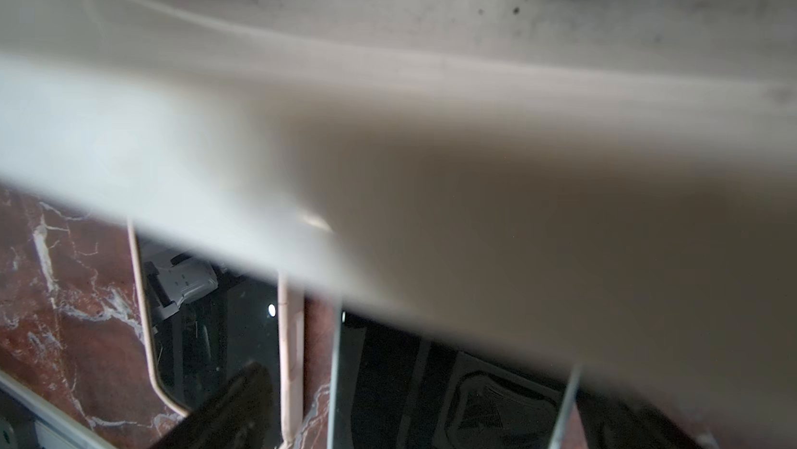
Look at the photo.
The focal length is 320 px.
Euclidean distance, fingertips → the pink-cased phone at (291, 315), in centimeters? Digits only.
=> 5.3
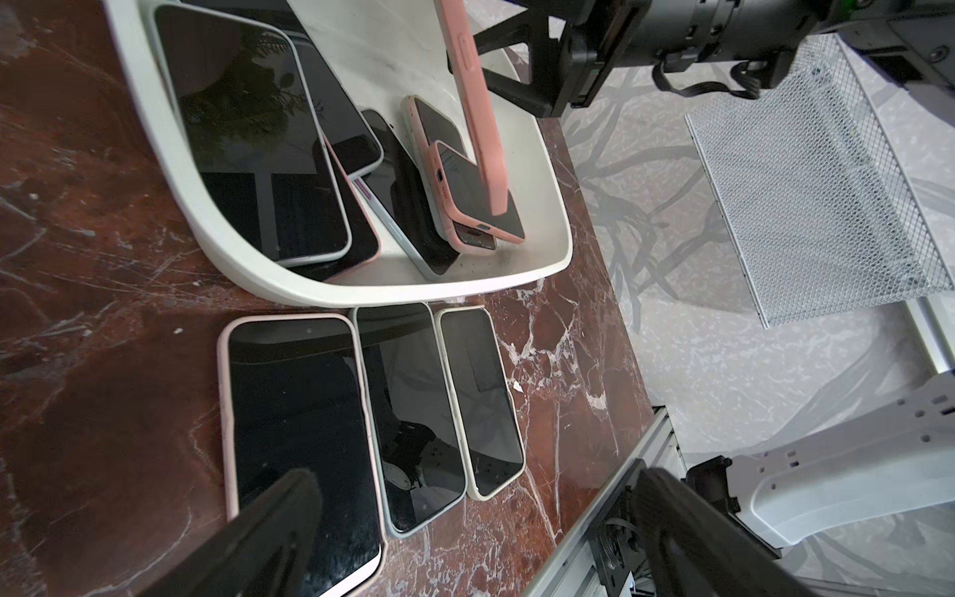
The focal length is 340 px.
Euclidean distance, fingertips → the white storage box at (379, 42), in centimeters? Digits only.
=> 38.7
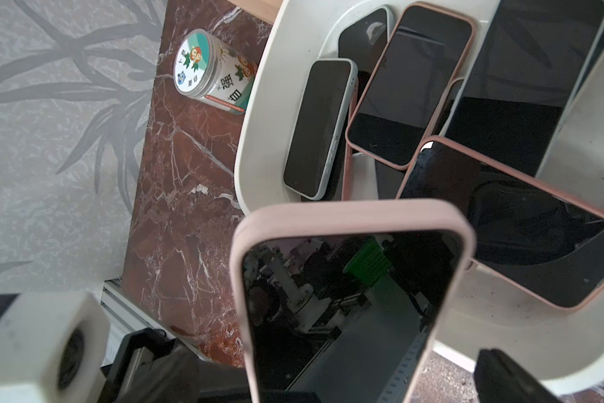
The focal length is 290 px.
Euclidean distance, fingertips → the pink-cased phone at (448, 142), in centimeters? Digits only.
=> 16.5
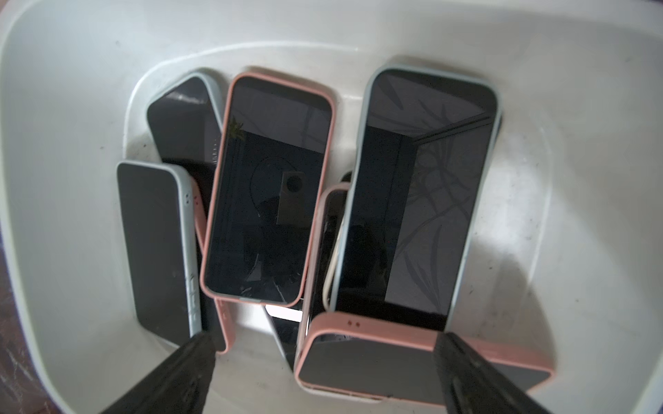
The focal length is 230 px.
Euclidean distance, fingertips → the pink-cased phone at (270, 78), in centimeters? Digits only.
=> 15.0
